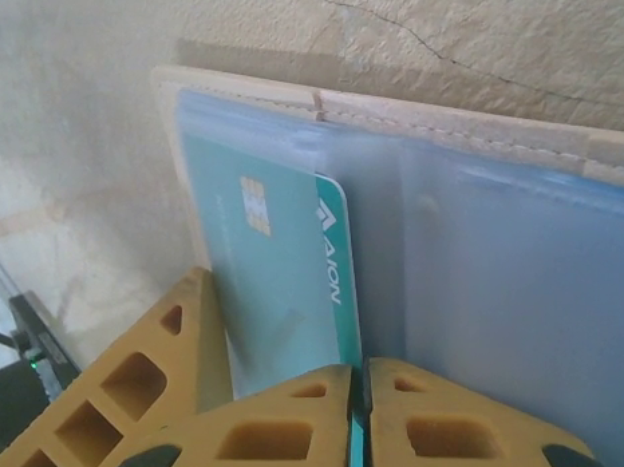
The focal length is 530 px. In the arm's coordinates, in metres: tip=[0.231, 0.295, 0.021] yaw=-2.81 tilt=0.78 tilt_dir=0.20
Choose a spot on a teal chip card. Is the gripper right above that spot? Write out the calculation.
Teal chip card: at (288, 265)
Spot straight below the gripper: (398, 359)
Gap right in the image ≈ -0.024 m
Gap up in the image ≈ 0.014 m
Image right, in the arm's axes = (cos(yaw), sin(yaw)) = (cos(-2.81), sin(-2.81)) = (-0.946, -0.326)
Image up, in the arm's axes = (-sin(yaw), cos(yaw)) = (0.326, -0.946)
Move = gap right × image right + gap up × image up = -0.024 × (-0.946, -0.326) + 0.014 × (0.326, -0.946) = (0.027, -0.005) m
New position = tip + move = (0.231, 0.295) + (0.027, -0.005) = (0.258, 0.290) m
Length of the move = √(0.027² + (-0.005)²) = 0.027 m
Lined up (within 0.02 m)? 0.027 ≥ 0.02, so no
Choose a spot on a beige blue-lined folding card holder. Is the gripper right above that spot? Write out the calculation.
Beige blue-lined folding card holder: at (576, 163)
Spot straight below the gripper: (398, 359)
Gap right in the image ≈ 0.028 m
Gap up in the image ≈ 0.045 m
Image right, in the arm's axes = (cos(yaw), sin(yaw)) = (cos(-2.81), sin(-2.81)) = (-0.946, -0.326)
Image up, in the arm's axes = (-sin(yaw), cos(yaw)) = (0.326, -0.946)
Move = gap right × image right + gap up × image up = 0.028 × (-0.946, -0.326) + 0.045 × (0.326, -0.946) = (-0.012, -0.052) m
New position = tip + move = (0.231, 0.295) + (-0.012, -0.052) = (0.219, 0.243) m
Length of the move = √((-0.012)² + (-0.052)²) = 0.053 m
Lined up (within 0.02 m)? 0.053 ≥ 0.02, so no
